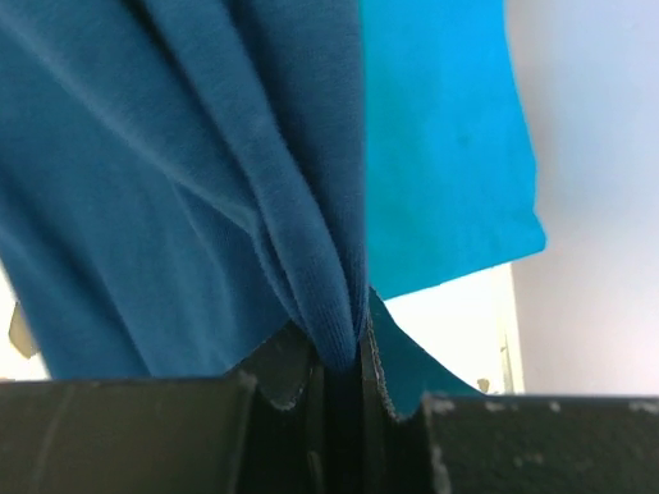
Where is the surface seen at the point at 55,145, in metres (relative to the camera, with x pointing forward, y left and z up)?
(0.184, 0.099, 0.037)

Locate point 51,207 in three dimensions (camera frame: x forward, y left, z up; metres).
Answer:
(0.190, 0.104, 0.015)

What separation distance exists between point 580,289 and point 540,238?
42mm

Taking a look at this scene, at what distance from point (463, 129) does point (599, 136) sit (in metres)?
0.08

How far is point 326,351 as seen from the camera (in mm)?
96

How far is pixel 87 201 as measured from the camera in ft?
0.62

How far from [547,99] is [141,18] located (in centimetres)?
26.1

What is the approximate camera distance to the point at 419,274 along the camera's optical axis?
11.10 inches

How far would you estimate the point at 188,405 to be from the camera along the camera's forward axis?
0.111 feet

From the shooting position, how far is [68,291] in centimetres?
19.5

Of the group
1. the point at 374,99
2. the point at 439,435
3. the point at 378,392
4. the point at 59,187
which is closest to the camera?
the point at 439,435

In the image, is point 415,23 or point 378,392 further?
point 415,23

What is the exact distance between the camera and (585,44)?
0.28 m

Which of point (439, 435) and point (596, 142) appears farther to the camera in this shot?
point (596, 142)

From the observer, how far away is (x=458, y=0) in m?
0.28

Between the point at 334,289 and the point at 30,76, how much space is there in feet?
0.49

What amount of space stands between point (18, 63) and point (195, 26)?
0.314ft

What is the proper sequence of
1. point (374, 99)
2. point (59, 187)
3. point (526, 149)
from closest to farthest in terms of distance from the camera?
1. point (59, 187)
2. point (374, 99)
3. point (526, 149)

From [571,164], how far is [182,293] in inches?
9.65

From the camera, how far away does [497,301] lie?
0.35 metres

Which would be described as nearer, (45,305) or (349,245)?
(349,245)

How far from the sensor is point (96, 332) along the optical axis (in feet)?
0.65

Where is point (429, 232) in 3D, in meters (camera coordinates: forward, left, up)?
(0.283, -0.056, 0.008)
